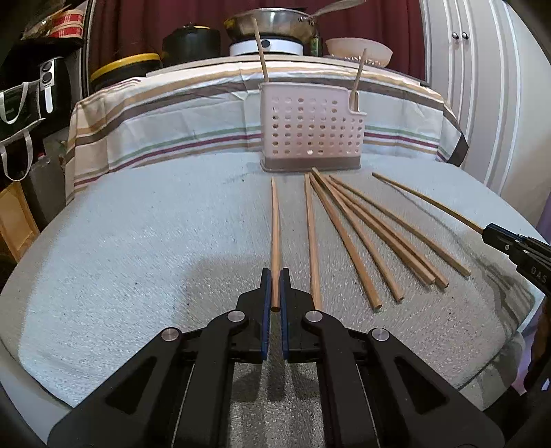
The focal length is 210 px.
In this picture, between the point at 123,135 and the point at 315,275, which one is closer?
the point at 315,275

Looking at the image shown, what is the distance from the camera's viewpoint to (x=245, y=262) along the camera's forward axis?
0.582 feet

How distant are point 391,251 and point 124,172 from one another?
521 millimetres

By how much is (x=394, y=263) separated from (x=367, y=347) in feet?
0.44

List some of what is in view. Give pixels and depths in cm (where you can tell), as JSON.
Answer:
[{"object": "wooden chopstick", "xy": [275, 221]}, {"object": "pale tabletop", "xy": [138, 262], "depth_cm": 17.0}, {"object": "perforated pink utensil holder", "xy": [309, 131], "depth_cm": 31.6}]

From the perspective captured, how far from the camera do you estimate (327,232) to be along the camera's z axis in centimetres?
20.9

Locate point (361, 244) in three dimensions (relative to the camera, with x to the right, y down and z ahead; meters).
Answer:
(0.083, 0.021, 0.194)

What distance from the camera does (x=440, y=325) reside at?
113 mm

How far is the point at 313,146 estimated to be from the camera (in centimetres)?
33.2

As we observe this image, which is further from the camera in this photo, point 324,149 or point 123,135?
point 123,135

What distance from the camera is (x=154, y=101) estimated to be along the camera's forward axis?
0.42m

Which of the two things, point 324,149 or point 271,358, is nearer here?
point 271,358

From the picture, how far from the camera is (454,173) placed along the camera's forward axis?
1.324 feet

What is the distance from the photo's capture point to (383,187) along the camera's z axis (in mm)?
302

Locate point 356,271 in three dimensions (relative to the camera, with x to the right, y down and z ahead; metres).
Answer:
(0.067, 0.041, 0.167)

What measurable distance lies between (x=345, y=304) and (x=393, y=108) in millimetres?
587

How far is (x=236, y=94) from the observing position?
1.457 ft

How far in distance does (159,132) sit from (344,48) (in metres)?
0.61
